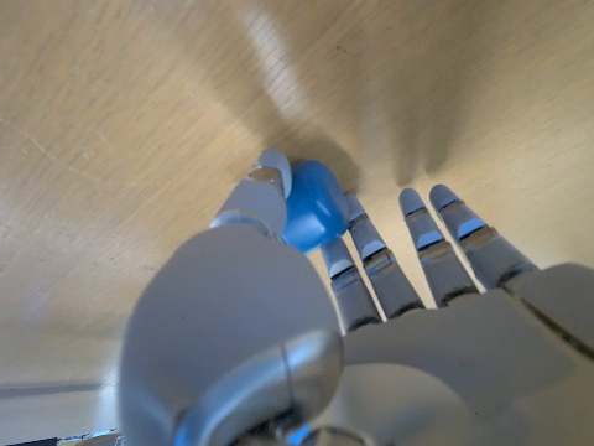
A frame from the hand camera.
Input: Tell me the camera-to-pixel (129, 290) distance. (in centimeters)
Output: About 24.7 cm.
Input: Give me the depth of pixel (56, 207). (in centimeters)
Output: The camera is 16.9 cm from pixel (56, 207).
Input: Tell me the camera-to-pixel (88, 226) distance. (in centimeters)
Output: Somewhere near 18.3 cm.
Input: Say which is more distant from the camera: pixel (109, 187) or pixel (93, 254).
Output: It would be pixel (93, 254).
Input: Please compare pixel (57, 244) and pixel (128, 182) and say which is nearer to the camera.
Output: Going with pixel (128, 182).
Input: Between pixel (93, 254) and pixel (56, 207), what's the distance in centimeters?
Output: The distance is about 4.5 cm.
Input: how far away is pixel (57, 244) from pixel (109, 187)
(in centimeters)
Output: 6.6 cm or so.
